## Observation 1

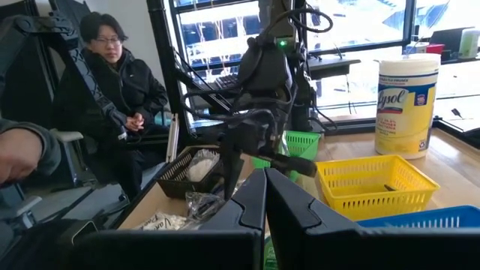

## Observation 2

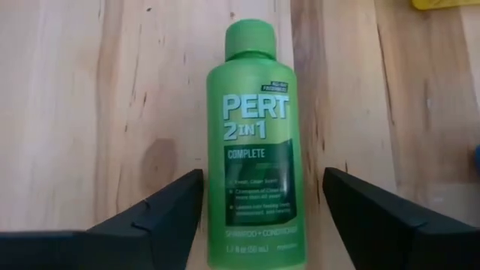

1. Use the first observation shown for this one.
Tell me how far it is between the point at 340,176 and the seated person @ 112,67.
They're about 1.369 meters apart.
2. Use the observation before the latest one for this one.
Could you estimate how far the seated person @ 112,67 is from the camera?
1.358 meters, roughly.
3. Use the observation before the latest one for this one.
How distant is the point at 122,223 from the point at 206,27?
About 3.247 meters.
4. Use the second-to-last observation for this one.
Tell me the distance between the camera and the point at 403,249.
Close to 0.035 meters.
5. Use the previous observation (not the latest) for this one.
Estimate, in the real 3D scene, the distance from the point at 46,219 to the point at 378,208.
Around 2.349 meters.
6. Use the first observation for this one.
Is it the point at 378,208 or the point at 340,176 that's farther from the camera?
That's the point at 340,176.
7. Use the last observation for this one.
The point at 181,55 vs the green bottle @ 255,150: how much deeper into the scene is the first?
0.037 meters behind.
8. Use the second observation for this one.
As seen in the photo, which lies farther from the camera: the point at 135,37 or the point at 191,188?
The point at 135,37 is deeper.
